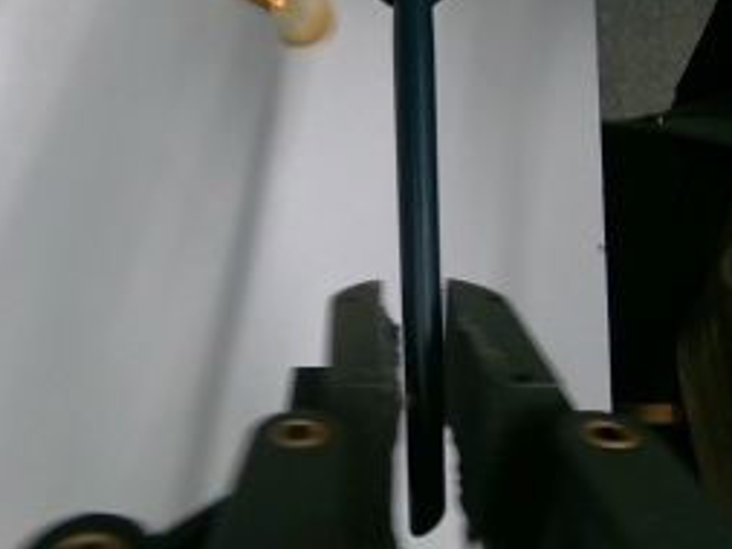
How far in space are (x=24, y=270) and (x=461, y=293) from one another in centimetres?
17.8

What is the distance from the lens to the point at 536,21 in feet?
0.938

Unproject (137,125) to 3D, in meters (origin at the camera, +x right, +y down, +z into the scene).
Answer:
(-0.089, -0.058, 0.246)

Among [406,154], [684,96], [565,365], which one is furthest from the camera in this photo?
[684,96]

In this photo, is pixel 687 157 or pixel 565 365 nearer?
pixel 565 365

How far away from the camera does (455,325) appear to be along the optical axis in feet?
0.317

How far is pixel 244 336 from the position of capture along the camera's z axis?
0.218 m

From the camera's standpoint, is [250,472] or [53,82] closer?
[250,472]

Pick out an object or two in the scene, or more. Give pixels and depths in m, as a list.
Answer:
- handle (418, 166): 0.100 m

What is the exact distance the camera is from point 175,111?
250 mm

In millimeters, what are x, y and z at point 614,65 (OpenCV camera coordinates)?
(435, -366, 1112)

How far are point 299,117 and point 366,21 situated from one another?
58 millimetres

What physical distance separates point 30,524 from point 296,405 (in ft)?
0.509

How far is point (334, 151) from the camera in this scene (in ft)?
0.821

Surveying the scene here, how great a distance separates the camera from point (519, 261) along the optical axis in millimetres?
239

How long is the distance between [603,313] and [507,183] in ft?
0.205

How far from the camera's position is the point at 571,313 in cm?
23.3

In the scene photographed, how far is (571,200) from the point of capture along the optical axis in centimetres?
25.2
